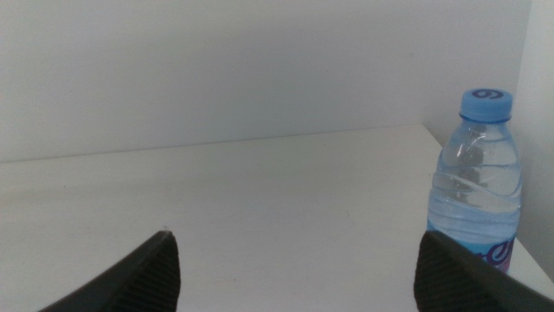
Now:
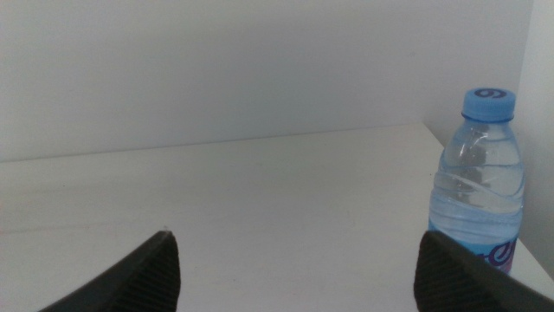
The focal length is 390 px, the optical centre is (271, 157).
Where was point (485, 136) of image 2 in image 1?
[482, 136]
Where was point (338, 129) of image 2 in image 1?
[338, 130]
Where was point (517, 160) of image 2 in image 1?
[514, 160]
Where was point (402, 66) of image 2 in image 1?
[400, 67]
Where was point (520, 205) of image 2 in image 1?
[518, 205]
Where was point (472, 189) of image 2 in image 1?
[470, 189]
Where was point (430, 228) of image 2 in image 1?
[429, 228]
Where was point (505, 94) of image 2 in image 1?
[502, 94]
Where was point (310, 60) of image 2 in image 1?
[309, 61]
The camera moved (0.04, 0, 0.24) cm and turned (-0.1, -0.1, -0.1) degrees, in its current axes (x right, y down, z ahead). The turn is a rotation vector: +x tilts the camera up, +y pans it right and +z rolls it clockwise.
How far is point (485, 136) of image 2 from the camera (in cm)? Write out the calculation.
Match in image 1: (482, 136)
Lens distortion: small
With the camera's turn undone = (482, 136) rotated by (0.1, 0.1, 0.1) degrees = (483, 136)
Parallax in x = 483 - 485 = -2 px, too small to triangulate
Depth by eye ~ 25.4 cm
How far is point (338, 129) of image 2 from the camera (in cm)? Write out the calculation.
Match in image 1: (338, 130)
Lens distortion: small
With the camera's turn undone = (338, 130) rotated by (0.1, 0.1, 0.1) degrees = (339, 129)
Parallax in x = 339 - 338 = 1 px, too small to triangulate
Depth by eye ~ 64.6 cm
